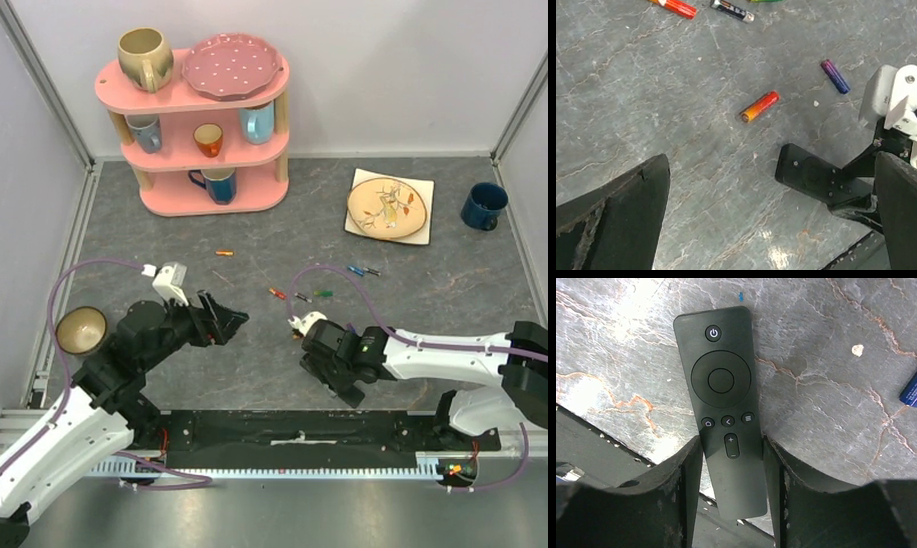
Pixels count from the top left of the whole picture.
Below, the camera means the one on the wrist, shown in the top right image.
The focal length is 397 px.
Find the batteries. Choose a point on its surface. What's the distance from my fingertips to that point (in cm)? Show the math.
Where the fingertips would meet: pixel (771, 164), depth ≈ 14.9 cm
Batteries: pixel (732, 9), depth ≈ 35.7 cm
Ahead = object depth - fingertip depth = 35.7 - 14.9 = 20.8 cm
Right of the fingertips ≈ -3.7 cm
Down from the fingertips ≈ -11.3 cm
Total distance = √(ahead² + right² + down²) = √(20.8² + (-3.7)² + (-11.3)²) = 24.0 cm
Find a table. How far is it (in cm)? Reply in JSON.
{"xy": [569, 22], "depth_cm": 27.4}
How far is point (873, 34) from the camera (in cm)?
50.4
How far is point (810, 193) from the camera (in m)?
0.366
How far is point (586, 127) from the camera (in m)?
0.268
